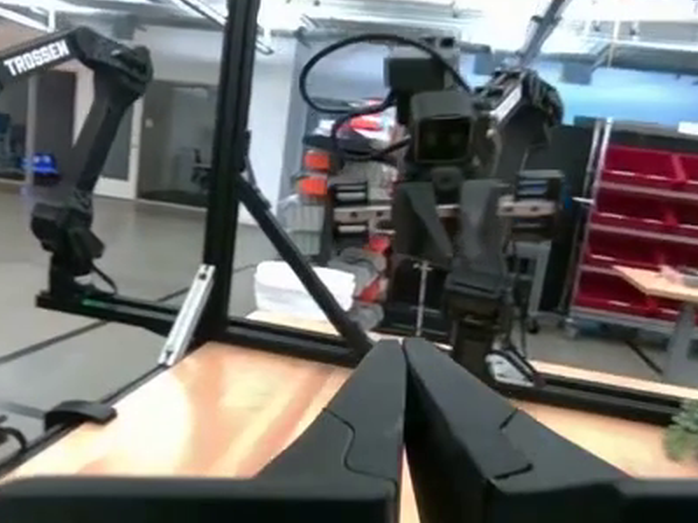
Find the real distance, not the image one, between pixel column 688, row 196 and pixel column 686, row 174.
Roughly 0.5ft

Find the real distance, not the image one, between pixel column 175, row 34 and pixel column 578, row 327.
Roughly 13.3ft

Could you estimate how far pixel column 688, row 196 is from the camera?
Roughly 13.1ft

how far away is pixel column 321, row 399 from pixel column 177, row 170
Roughly 14.7ft

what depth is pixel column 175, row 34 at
Roughly 15.6ft

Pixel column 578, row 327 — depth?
Roughly 14.1ft

